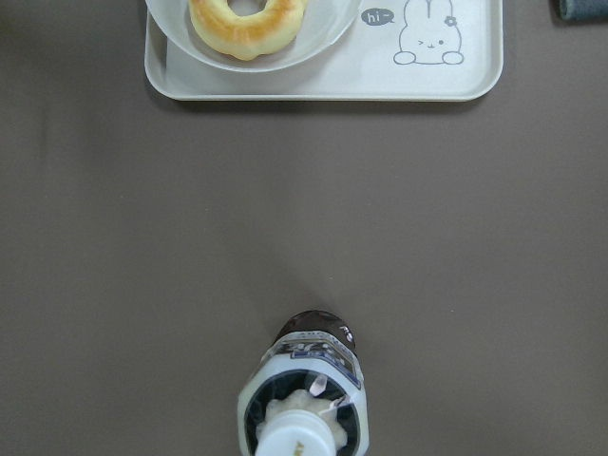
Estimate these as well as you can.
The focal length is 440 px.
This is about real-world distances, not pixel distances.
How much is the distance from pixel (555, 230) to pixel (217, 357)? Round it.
Looks like 0.30 metres.
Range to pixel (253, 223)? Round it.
0.38 metres from the camera.
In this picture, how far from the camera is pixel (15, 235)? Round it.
Pixel (15, 235) sits about 0.39 metres away.
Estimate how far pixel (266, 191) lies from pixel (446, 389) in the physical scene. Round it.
About 0.22 metres.
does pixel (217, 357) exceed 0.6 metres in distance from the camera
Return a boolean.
false
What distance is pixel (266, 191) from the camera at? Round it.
Roughly 0.38 metres from the viewpoint.
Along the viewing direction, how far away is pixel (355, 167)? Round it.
Roughly 0.38 metres.
